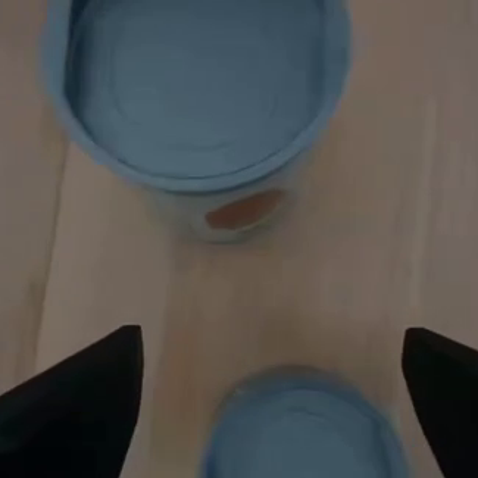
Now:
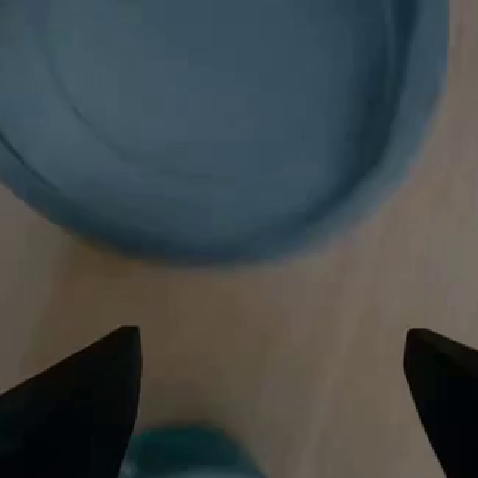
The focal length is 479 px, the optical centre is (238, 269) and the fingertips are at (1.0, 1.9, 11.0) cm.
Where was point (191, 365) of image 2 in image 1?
[285, 320]
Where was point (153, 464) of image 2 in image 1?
[260, 391]
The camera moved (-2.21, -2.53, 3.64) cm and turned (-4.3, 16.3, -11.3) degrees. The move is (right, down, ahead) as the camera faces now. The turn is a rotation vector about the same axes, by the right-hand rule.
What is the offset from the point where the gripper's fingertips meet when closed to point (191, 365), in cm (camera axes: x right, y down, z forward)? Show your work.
Same point in image 1: (285, 320)
Lens distortion: small
Without the rotation = (285, 320) rotated by (4.3, -16.3, 11.3) degrees = (141, 279)
Shift in y = 279 - 365 = -86 px
Pixels from centre = 279 - 269 = 10 px
Depth = (focal length * move down - pixels from centre * move ahead) / shift = (479 * (-2.53) - 10 * 3.64) / (-86) = (-1211.87 - 36.4) / (-86) = -1248.27 / (-86) = 14.5 cm
Right of the camera = (x - centre x) * depth / focal length = (191 - 238) * 14.5 / 479 = -1.4 cm
Down from the camera = (y - centre y) * depth / focal length = (365 - 269) * 14.5 / 479 = 2.9 cm
Offset = (right, down, depth) - fingertips = (-1.4, 2.9, 14.5) - (1.0, 1.9, 11.0) = (-2.4, 1.0, 3.5) cm
Between the fingers? no
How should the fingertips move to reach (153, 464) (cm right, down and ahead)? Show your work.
Same point in image 1: (260, 391)
Lens distortion: small
Without the rotation = (260, 391) rotated by (4.3, -16.3, 11.3) degrees = (101, 345)
Shift in y = 345 - 464 = -119 px
Pixels from centre = 345 - 269 = 76 px
Depth = (focal length * move down - pixels from centre * move ahead) / shift = (479 * (-2.53) - 76 * 3.64) / (-119) = (-1211.87 - 276.64) / (-119) = -1488.51 / (-119) = 12.5 cm
Right of the camera = (x - centre x) * depth / focal length = (153 - 238) * 12.5 / 479 = -2.2 cm
Down from the camera = (y - centre y) * depth / focal length = (464 - 269) * 12.5 / 479 = 5.1 cm
Offset = (right, down, depth) - fingertips = (-2.2, 5.1, 12.5) - (1.0, 1.9, 11.0) = (-3.2, 3.2, 1.5) cm
Between the fingers? no
